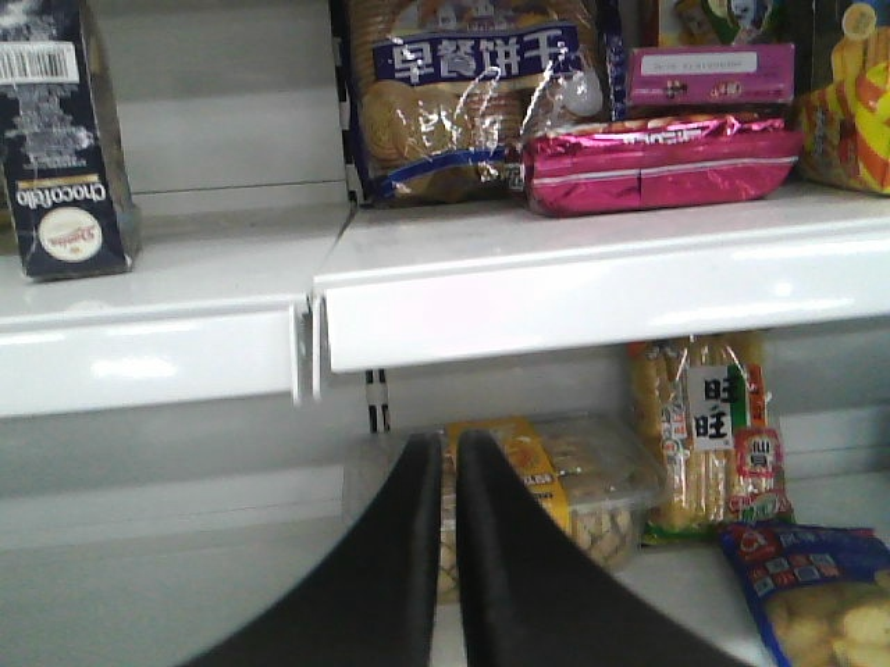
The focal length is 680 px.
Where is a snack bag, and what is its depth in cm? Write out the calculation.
Position in the image: (700, 385)
Opposite edges: (643, 443), (775, 429)
Size in pixels = √((775 − 643)² + (443 − 429)²) = 133 px
Physical size ≈ 10.6 cm
Distance from the camera = focal length × physical size ÷ size in pixels = 680 × 10.6 ÷ 133 = 54.2 cm
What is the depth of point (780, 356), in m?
0.64
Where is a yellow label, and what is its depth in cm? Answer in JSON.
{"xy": [518, 438], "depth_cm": 57.6}
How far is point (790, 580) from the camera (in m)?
0.48
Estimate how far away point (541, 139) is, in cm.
32.8
